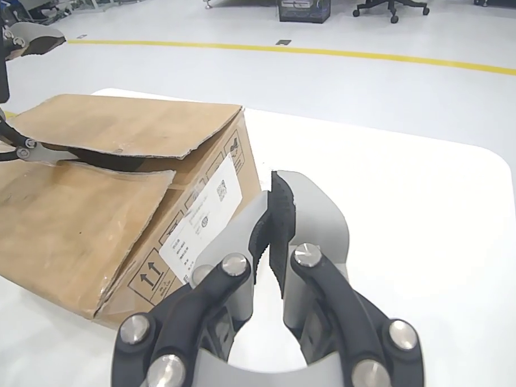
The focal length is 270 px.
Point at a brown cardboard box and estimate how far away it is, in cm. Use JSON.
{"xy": [80, 235], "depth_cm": 21.0}
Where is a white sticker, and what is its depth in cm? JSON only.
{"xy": [176, 247], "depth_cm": 23.7}
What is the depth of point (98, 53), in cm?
273.0
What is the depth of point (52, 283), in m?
0.189
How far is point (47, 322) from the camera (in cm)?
33.5
